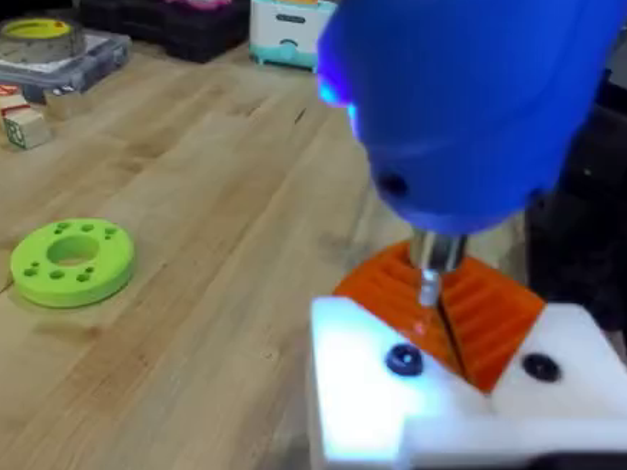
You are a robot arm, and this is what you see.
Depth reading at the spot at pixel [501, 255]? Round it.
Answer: 19 inches
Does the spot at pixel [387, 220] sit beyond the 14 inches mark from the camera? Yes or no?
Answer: Yes
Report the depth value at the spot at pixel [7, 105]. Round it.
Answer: 22 inches
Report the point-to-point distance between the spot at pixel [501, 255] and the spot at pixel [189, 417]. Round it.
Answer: 12 inches
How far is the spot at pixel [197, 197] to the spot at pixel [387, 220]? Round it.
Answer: 7 inches
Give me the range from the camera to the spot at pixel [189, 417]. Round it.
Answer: 12 inches
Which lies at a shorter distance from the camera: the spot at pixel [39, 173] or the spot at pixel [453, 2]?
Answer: The spot at pixel [453, 2]
